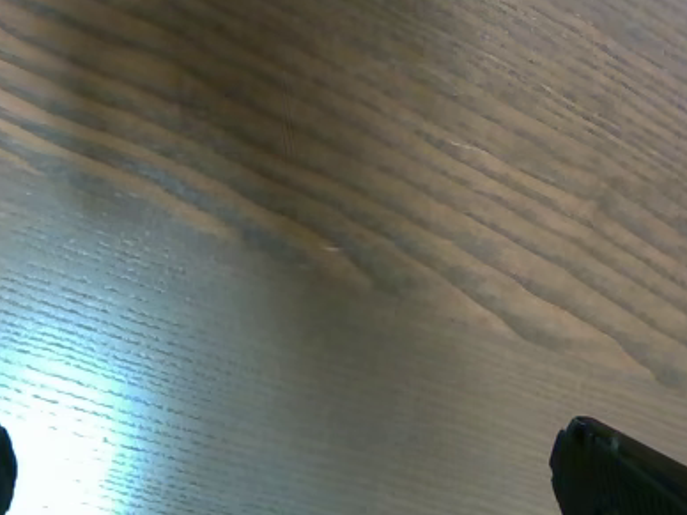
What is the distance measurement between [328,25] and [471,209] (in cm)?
9.8

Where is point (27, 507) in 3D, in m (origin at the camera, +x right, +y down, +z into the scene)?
(-0.121, 0.096, 0.209)

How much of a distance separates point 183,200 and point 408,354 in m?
0.117

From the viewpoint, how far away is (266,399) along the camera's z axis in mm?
236

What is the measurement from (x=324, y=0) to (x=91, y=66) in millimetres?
92

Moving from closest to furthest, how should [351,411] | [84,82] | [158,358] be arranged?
1. [84,82]
2. [158,358]
3. [351,411]

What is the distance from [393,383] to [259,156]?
0.113 meters

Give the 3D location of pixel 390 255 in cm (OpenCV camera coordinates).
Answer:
(1.9, -0.1, 24.6)

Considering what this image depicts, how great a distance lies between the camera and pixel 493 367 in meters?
0.271

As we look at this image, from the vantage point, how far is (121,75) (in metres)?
0.201

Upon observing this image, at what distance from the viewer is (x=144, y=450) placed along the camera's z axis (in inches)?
8.73

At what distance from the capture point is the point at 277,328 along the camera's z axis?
23.3 cm

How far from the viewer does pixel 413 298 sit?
25.2cm

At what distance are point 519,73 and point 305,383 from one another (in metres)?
0.162

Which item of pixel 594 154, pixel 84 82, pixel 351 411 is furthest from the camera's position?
pixel 594 154

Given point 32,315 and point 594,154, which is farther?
point 594,154

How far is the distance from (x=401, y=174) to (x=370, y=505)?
0.479ft

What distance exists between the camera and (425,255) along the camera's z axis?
25.1 centimetres

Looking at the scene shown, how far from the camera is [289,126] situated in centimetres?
22.4

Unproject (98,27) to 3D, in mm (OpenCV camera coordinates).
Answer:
(-88, -82, 196)

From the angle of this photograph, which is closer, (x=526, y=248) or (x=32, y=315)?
(x=32, y=315)

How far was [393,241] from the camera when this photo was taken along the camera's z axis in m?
0.246

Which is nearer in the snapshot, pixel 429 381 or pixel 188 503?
pixel 188 503
